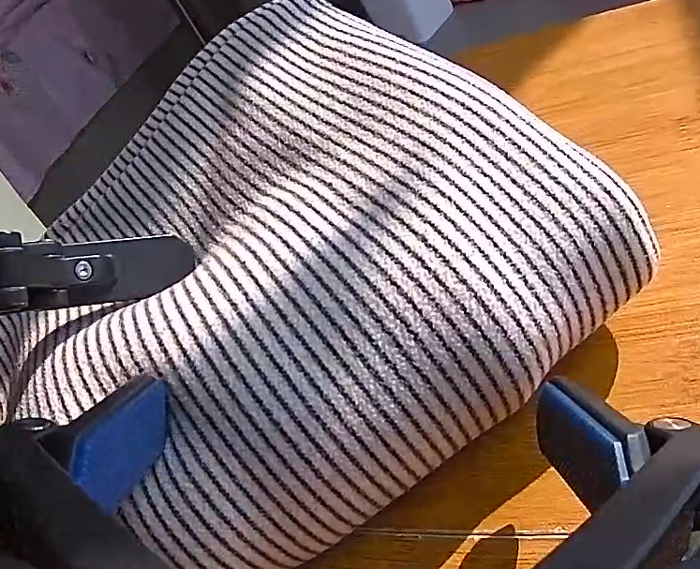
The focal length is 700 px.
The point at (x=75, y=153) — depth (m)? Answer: 1.693 meters.
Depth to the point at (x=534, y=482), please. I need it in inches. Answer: 6.5 inches.
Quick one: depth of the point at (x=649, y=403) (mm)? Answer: 166 millimeters.
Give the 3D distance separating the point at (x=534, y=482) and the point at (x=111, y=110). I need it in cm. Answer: 188.2 centimeters.
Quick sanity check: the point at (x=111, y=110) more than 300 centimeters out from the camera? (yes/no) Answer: No.
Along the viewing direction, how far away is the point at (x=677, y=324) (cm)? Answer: 17.8 centimeters.
